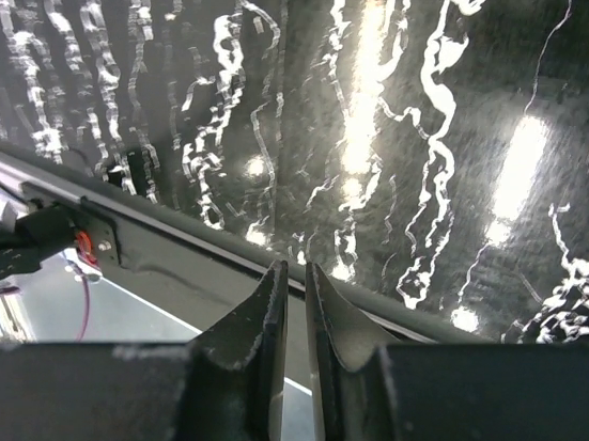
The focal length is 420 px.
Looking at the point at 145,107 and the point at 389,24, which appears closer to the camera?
the point at 389,24

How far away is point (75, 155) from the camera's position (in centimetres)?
51.8

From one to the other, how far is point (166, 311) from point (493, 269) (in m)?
0.413

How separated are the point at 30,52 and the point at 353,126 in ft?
1.324

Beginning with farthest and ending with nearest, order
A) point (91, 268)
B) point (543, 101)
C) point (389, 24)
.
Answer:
point (91, 268) > point (389, 24) > point (543, 101)

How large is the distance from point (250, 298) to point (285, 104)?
0.808ft

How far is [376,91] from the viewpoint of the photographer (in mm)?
286

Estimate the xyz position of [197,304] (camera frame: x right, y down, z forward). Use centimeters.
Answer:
(-11.8, 10.2, 51.0)

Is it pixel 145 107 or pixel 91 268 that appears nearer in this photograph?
pixel 145 107

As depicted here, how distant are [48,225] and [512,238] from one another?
53.3cm

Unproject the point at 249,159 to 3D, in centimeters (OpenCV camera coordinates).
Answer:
(-4.0, -5.4, 37.2)

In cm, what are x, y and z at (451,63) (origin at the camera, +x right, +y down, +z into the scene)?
(9.7, -9.7, 25.4)

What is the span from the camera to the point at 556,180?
0.824 ft

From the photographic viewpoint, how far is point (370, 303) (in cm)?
37.6

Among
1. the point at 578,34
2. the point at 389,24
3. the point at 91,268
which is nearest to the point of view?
the point at 578,34

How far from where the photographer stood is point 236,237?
1.398 ft

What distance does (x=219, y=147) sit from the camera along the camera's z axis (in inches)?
15.18

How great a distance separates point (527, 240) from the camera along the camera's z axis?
0.905ft

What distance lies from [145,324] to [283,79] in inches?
16.98

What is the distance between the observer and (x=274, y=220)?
15.29 inches

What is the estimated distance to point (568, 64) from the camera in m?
0.224

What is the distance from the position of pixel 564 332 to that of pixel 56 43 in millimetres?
543

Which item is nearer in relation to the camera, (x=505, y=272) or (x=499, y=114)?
(x=499, y=114)
